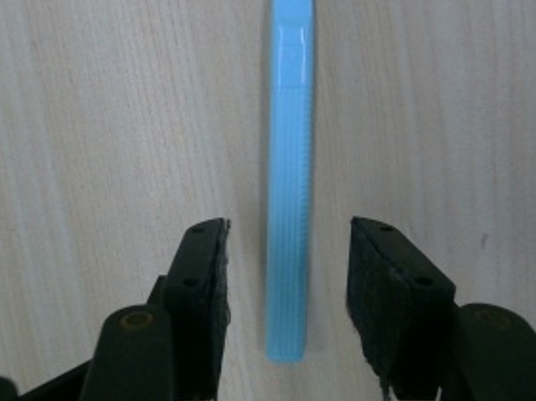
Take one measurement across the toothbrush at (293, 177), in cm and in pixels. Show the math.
True span ~ 1.2 cm
Endpoints: (270, 177), (310, 177)
Span in the image = 310 - 270 = 40 px
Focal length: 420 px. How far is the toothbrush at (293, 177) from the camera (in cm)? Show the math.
Depth = focal length * true span / span in the image = 420 * 1.2 / 40 = 12.6 cm
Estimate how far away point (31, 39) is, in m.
0.130
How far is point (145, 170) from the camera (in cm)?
13.3
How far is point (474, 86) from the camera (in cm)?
12.5
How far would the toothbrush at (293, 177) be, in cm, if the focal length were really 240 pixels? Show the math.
Depth = focal length * true span / span in the image = 240 * 1.2 / 40 = 7.2 cm
